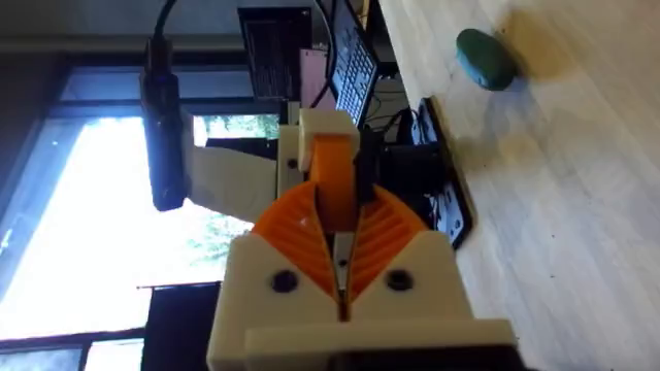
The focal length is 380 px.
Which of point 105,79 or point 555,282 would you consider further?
point 105,79

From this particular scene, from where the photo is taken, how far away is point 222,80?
4.123m

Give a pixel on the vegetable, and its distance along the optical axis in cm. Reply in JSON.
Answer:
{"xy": [485, 56], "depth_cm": 31.4}

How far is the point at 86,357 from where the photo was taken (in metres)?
2.807

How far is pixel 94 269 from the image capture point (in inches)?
124.58

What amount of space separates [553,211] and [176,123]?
313 mm

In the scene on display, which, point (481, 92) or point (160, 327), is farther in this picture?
point (160, 327)

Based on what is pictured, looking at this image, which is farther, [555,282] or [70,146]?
[70,146]

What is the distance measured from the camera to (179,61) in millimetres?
4124

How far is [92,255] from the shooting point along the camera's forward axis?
321.8 centimetres

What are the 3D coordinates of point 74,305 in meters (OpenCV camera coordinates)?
(-2.082, 1.005, 3.017)

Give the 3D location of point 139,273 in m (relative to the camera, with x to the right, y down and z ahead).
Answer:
(-1.647, 0.789, 3.186)

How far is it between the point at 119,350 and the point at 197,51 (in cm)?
300.9

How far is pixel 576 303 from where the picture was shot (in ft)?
0.834

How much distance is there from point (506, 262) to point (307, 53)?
213.0 centimetres

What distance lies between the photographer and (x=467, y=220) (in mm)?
400

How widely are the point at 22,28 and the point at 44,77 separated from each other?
56.6 cm

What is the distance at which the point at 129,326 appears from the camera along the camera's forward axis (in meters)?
2.991
